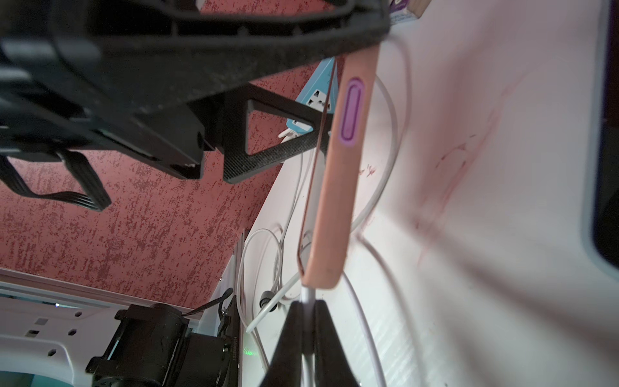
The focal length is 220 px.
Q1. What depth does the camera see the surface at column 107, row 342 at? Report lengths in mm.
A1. approx. 236 millimeters

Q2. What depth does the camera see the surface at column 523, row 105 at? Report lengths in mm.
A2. approx. 106 millimeters

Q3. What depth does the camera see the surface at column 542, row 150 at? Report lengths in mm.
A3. approx. 93 millimeters

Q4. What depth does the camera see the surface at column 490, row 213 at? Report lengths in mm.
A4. approx. 102 millimeters

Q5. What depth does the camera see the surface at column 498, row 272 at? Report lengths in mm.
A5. approx. 93 millimeters

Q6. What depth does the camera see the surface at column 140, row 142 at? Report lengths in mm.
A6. approx. 76 millimeters

